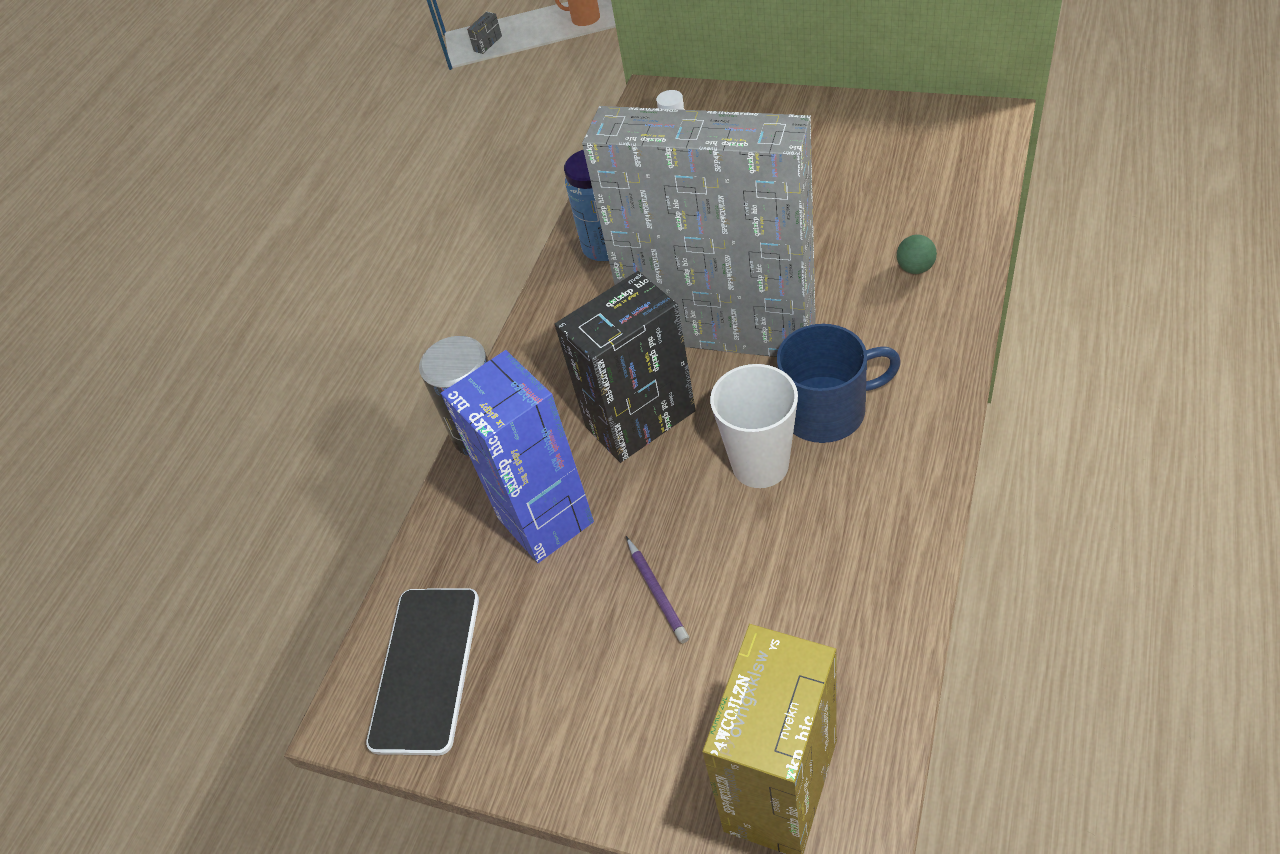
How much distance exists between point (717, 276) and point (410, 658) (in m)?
0.469

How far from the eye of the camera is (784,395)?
3.291 feet

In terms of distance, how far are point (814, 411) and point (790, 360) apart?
0.070 meters

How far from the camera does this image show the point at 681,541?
1.019 m

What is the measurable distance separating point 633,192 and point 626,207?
0.86 inches

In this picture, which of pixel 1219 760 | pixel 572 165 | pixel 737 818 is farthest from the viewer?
pixel 1219 760

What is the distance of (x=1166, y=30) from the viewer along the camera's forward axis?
92.42 inches

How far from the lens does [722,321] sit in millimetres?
1119

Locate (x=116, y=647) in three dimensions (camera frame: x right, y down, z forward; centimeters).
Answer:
(-86.0, 36.2, 176.2)

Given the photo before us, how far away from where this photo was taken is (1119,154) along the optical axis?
2.130 meters

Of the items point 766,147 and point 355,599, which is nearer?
point 766,147

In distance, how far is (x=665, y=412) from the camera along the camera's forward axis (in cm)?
108.0

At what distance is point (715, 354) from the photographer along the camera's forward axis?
1156mm

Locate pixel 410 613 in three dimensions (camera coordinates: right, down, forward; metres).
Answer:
(-0.215, 0.175, 1.004)

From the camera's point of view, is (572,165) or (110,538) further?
(110,538)

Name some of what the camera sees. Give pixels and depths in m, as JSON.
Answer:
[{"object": "box", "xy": [628, 365], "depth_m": 0.997}]

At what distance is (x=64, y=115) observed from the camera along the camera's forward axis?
9.174 ft

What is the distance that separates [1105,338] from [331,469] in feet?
4.531
